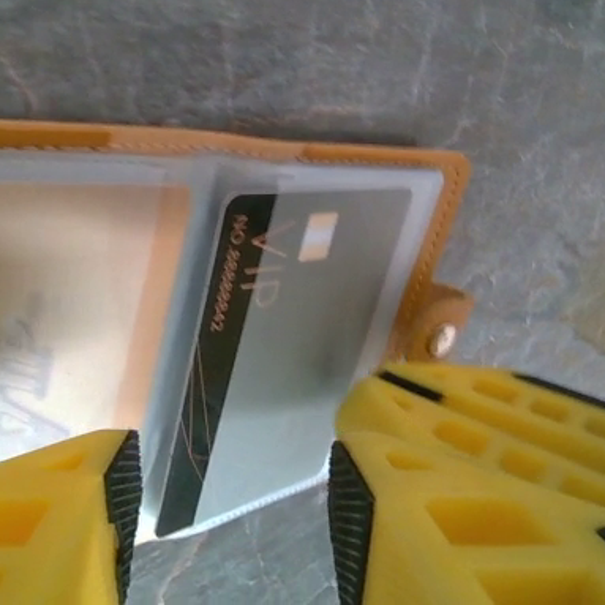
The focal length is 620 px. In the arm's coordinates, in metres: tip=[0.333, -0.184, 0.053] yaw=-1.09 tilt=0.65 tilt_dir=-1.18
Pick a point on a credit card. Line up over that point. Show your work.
Credit card: pixel (274, 353)
Where the gripper would land: (128, 346)
Offset right in the picture ≈ 0.032 m
Offset up in the picture ≈ -0.016 m
Picture right, in the arm's axes = (cos(yaw), sin(yaw)) = (cos(-1.09), sin(-1.09)) = (0.462, -0.887)
Picture up, in the arm's axes = (-sin(yaw), cos(yaw)) = (0.887, 0.462)
Move = offset right × picture right + offset up × picture up = 0.032 × (0.462, -0.887) + (-0.016) × (0.887, 0.462) = (0.001, -0.036) m
Target = tip + move = (0.333, -0.184) + (0.001, -0.036) = (0.334, -0.220) m
Length of the move = √(0.001² + (-0.036)²) = 0.036 m
Lined up already (within 0.02 m)? 0.036 ≥ 0.02, so no
